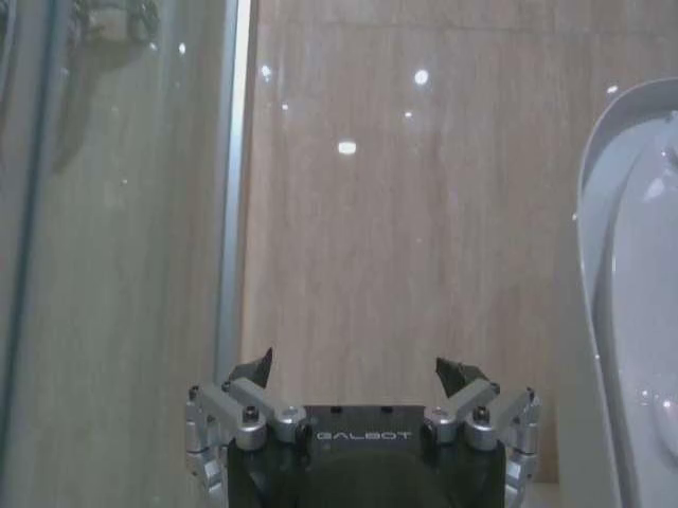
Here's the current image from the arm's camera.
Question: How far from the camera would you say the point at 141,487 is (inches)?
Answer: approx. 20.5 in

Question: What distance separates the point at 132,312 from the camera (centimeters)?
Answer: approx. 56.9 cm

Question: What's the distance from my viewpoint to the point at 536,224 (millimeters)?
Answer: approx. 610 mm

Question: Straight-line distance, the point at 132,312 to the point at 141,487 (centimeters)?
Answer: approx. 20.3 cm

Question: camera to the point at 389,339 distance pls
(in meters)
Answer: approx. 0.584 m

